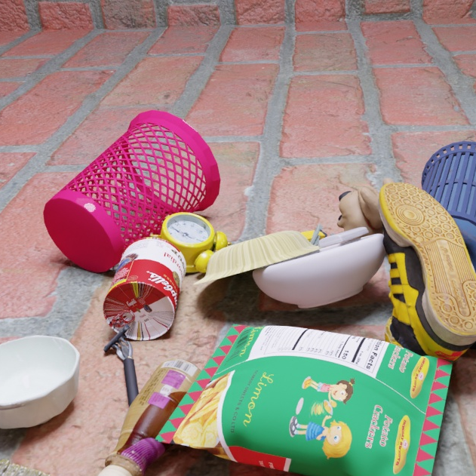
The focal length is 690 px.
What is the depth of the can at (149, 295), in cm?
88.9
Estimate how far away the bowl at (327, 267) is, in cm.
89.3
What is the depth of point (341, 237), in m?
0.918
